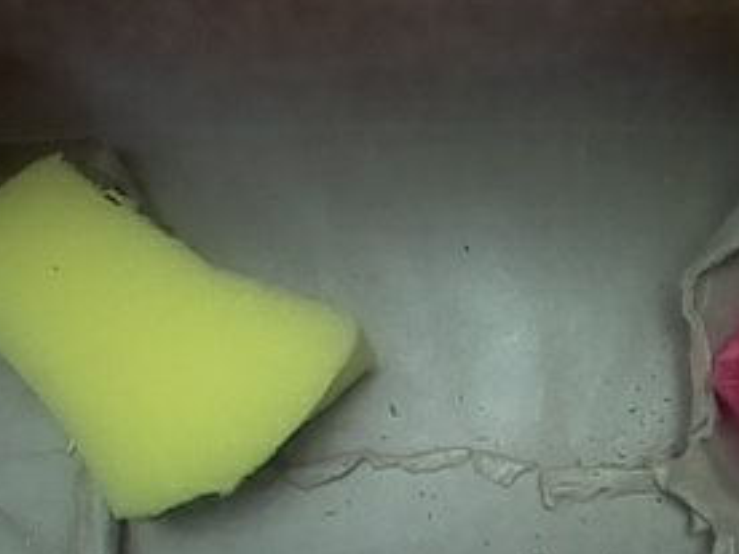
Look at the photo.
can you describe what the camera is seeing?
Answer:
a yellow sponge with pinched-in sides sits on the left, on a dull grey surface. the surface has ragged, torn-looking edges and some dark specks scattered on it. a bit of something bright pink pokes in at the right edge.
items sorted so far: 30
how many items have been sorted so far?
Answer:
30 items
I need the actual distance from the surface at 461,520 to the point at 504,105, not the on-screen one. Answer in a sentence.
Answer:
The direct distance between the surface at 461,520 and the point at 504,105 works out to 7.6 centimetres.
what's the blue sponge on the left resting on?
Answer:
the sponge is actually yellow, and it's on a grey surface
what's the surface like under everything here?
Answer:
a greyish surface with torn, ragged edges
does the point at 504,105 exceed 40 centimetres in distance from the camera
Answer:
No.
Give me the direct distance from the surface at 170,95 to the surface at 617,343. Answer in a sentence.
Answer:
From the surface at 170,95 to the surface at 617,343 it is 9.2 centimetres.
